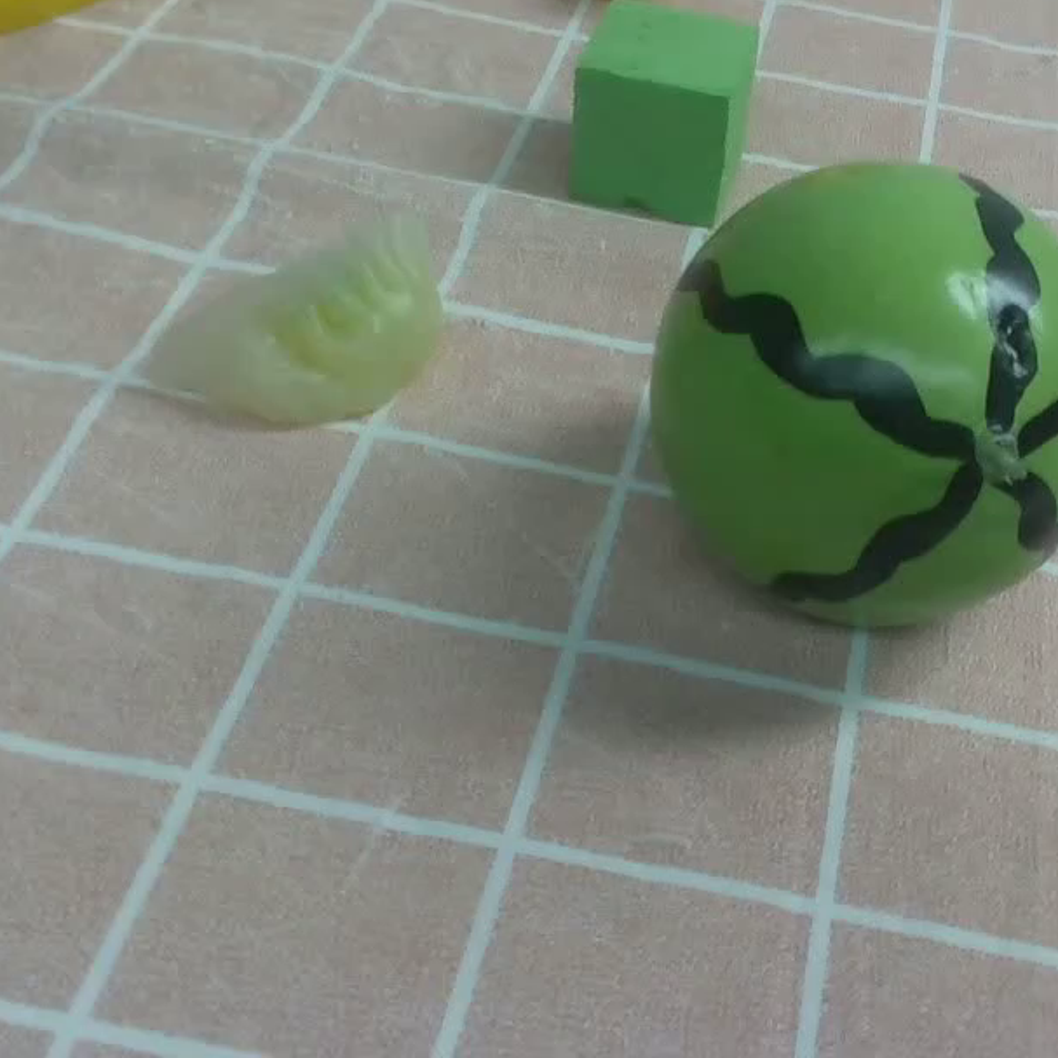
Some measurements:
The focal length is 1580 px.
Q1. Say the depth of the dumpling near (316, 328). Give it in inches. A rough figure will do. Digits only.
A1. 11

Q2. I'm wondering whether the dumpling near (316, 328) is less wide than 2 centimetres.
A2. no

